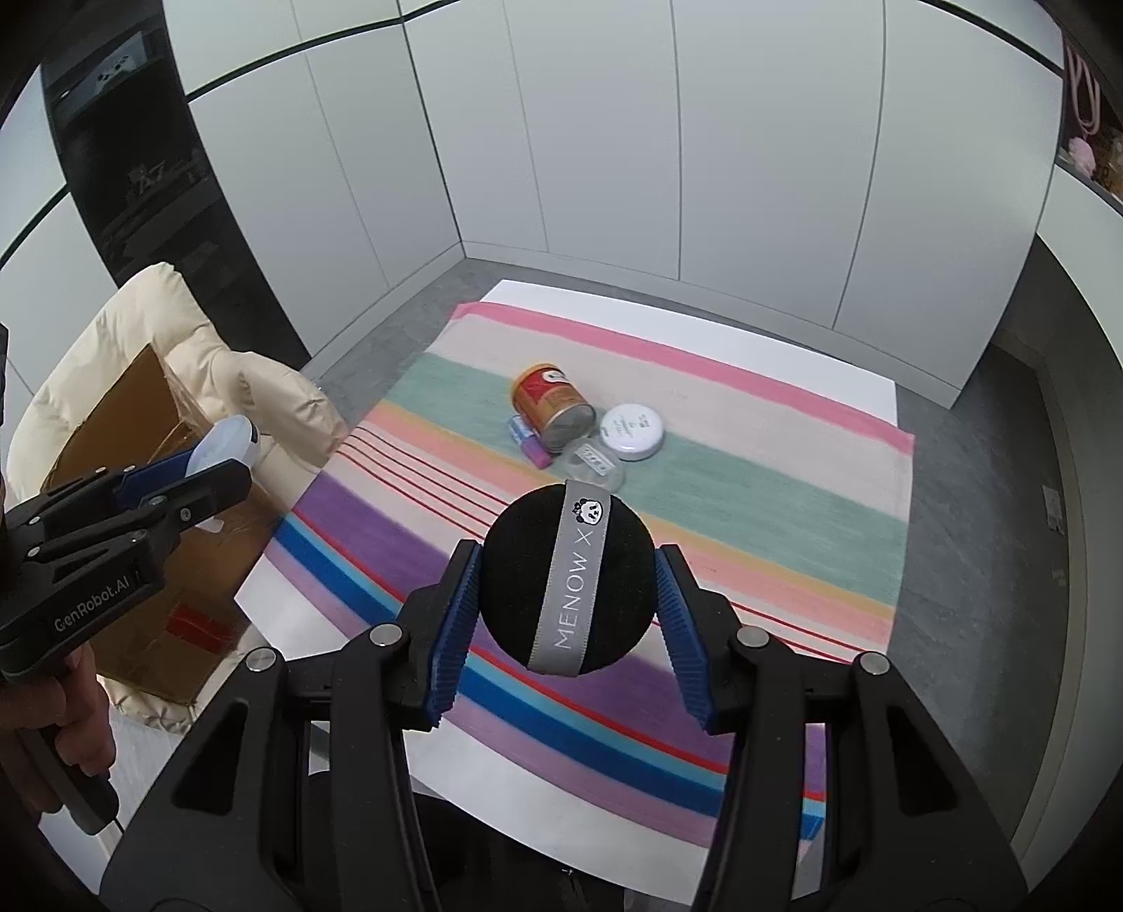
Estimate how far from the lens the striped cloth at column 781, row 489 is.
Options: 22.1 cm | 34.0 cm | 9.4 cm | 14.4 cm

34.0 cm

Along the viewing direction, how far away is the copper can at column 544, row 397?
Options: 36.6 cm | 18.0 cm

36.6 cm

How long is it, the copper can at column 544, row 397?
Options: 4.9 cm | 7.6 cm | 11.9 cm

7.6 cm

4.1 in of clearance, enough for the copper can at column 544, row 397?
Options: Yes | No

Yes

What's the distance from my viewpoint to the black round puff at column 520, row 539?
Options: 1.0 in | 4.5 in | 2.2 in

4.5 in

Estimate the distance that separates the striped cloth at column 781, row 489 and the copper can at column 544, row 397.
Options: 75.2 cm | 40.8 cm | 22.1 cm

22.1 cm

